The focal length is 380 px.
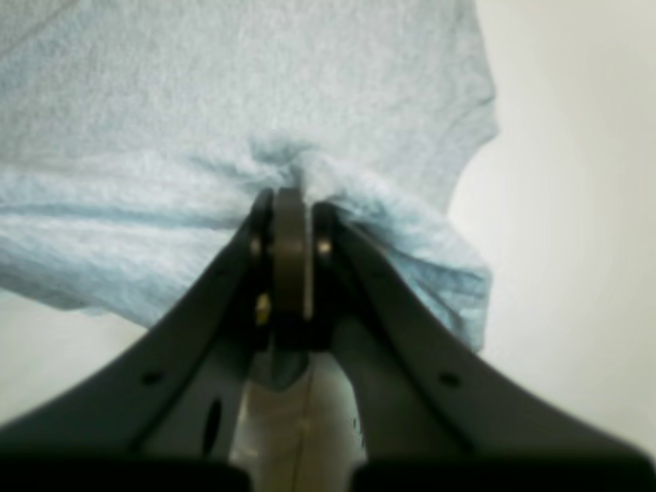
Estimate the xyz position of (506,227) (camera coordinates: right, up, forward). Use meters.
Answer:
(0.107, 0.011, 0.234)

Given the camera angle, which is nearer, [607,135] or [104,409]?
[104,409]

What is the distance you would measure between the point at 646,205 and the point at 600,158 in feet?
0.13

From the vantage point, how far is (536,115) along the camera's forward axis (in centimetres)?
23.9

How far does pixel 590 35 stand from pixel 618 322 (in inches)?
7.02

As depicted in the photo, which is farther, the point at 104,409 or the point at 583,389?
the point at 583,389

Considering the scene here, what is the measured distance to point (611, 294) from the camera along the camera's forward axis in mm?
234

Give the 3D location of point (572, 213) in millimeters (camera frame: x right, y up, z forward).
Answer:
(148, 20, 238)

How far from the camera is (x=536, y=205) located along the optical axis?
0.776 feet

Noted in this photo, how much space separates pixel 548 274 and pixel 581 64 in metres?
0.13

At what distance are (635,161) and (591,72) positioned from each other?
0.201 feet

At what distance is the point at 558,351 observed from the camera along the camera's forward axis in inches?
9.02

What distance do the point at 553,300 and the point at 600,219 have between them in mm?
57

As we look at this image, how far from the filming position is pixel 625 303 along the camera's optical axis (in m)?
0.23

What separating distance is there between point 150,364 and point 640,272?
27.8 centimetres

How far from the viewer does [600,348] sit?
0.23 m

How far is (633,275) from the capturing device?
0.23m

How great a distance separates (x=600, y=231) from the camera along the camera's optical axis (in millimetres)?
237

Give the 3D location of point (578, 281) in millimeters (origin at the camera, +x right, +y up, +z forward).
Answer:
(149, -21, 235)

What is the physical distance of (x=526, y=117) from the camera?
239mm
